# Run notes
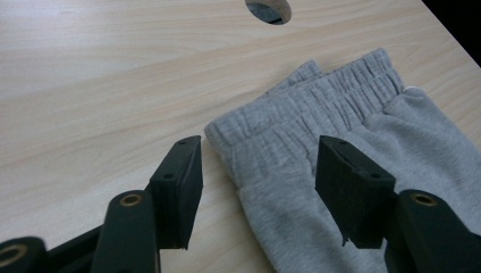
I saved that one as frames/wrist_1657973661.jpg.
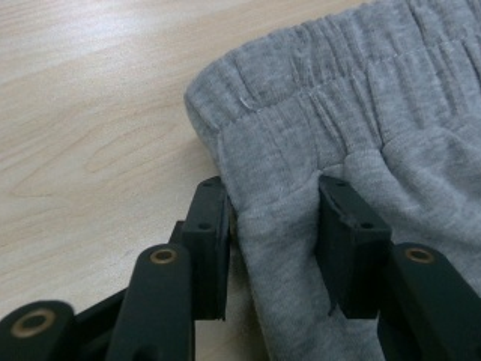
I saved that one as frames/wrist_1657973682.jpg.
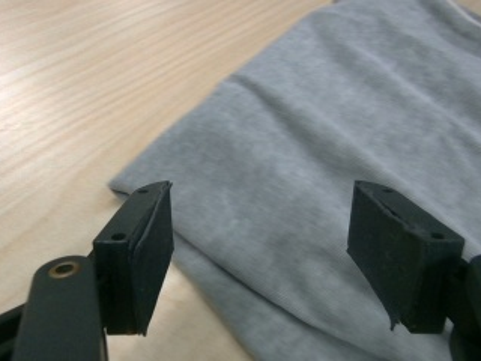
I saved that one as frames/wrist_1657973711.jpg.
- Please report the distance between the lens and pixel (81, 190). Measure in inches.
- 6.4 in.
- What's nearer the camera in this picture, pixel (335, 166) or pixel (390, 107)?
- Pixel (335, 166).
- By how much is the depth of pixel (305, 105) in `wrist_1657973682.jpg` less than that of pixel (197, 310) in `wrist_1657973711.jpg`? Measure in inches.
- 1.6 in.
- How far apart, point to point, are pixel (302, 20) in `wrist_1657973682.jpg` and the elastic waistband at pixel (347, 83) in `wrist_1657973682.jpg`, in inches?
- 2.7 in.
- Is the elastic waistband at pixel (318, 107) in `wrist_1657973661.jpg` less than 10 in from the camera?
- Yes.
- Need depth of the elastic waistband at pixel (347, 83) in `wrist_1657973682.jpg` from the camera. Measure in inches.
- 3.9 in.
